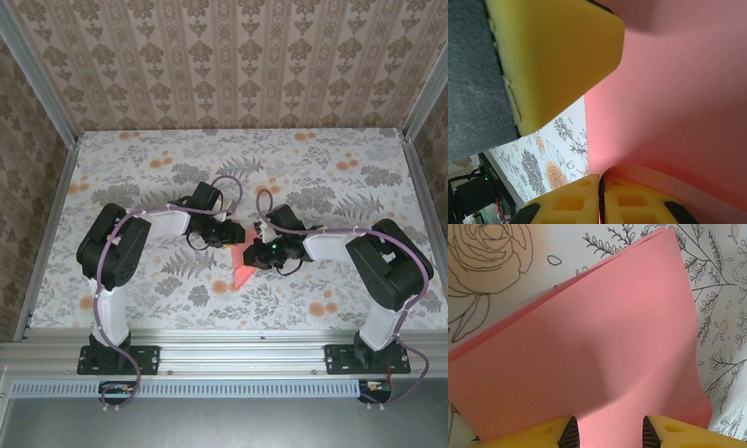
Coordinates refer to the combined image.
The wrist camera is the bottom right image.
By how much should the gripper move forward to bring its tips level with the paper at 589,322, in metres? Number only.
0.012

